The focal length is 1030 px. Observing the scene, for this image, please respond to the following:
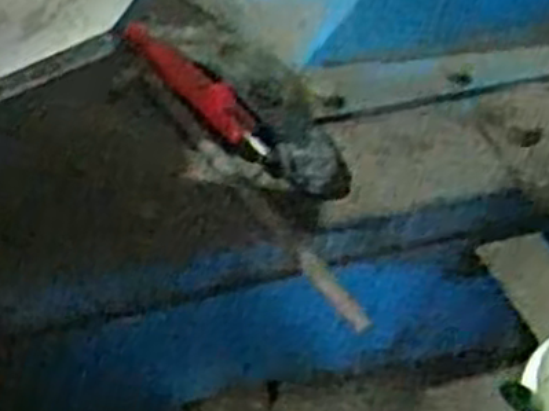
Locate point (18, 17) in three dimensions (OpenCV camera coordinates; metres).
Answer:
(-0.117, -0.087, 0.461)

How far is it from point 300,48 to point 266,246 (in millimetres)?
174

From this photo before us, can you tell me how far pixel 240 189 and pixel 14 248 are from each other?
0.482 feet

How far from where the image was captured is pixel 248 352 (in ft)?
2.28

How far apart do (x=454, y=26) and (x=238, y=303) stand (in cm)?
26.2

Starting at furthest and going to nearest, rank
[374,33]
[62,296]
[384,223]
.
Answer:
1. [374,33]
2. [384,223]
3. [62,296]

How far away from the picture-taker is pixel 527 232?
28.33 inches

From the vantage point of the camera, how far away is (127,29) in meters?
0.74

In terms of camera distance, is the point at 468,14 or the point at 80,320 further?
the point at 468,14

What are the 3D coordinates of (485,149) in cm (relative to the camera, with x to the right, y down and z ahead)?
(13.8, -3.7, 70.2)

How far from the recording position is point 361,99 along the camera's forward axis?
0.72 meters

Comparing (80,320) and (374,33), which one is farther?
(374,33)

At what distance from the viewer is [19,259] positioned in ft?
2.00

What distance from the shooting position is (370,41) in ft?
2.46

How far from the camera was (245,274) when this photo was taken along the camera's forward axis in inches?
25.22

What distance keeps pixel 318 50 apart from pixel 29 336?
0.29 meters

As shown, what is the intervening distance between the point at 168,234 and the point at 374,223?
0.435 ft

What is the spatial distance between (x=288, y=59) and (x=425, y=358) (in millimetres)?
248

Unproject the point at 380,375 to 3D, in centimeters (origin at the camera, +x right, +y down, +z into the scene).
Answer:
(7.8, 12.8, 78.4)

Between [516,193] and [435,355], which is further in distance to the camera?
[435,355]

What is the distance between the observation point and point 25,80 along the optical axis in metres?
0.44

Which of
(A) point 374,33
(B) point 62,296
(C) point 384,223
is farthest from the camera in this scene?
(A) point 374,33

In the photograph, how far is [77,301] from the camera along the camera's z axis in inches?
24.06
